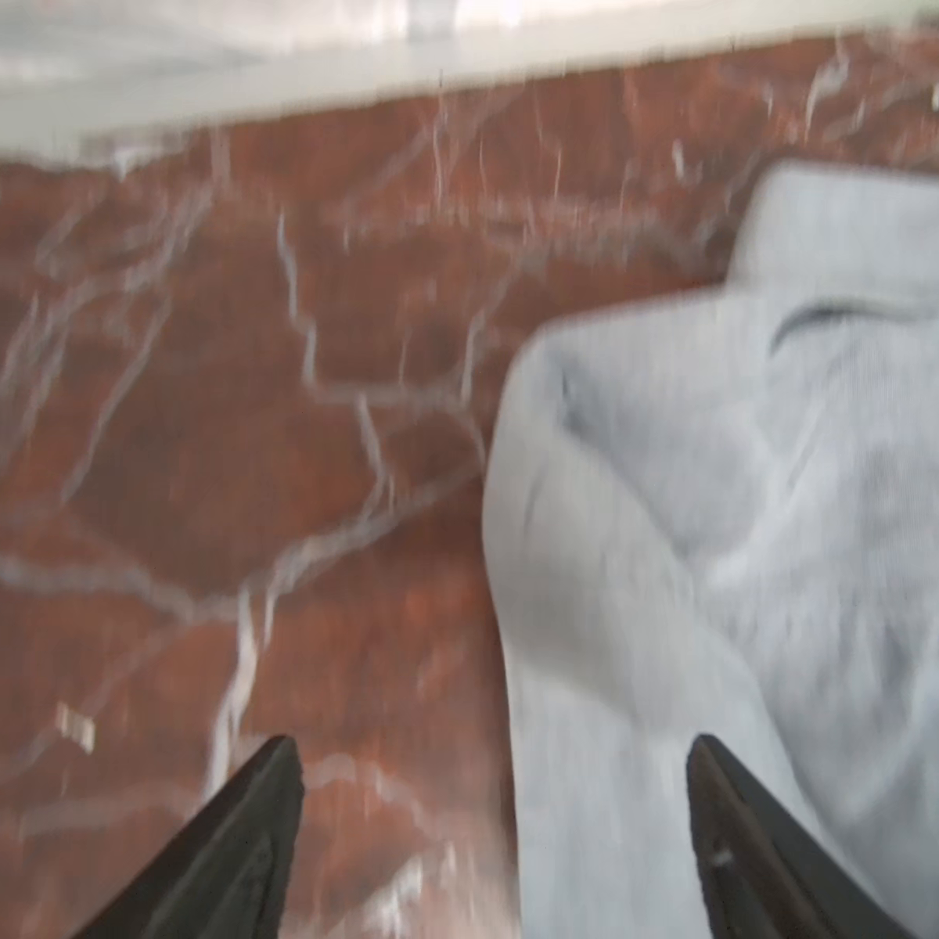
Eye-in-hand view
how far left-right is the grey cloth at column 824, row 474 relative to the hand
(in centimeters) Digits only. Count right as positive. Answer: 10.0
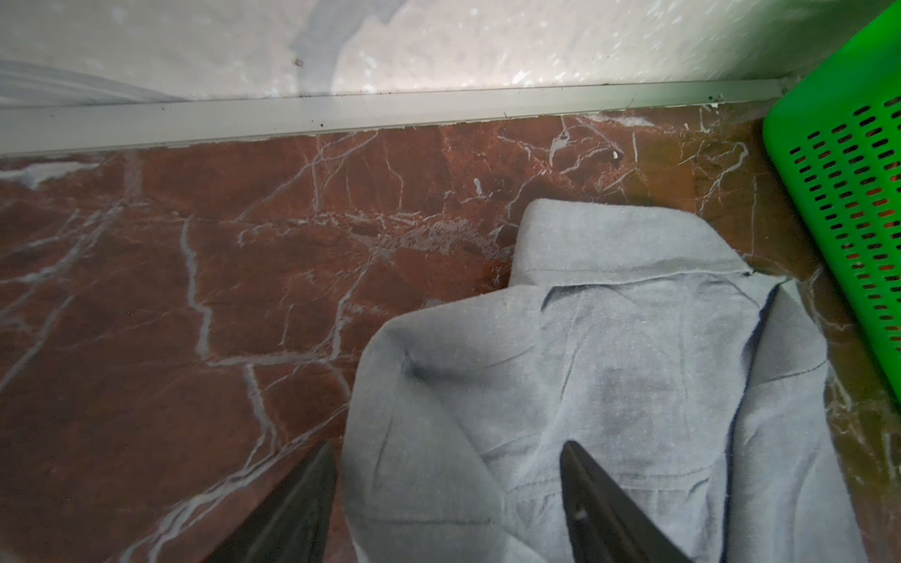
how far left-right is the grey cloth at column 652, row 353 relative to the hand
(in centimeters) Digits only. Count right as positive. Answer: 9.9
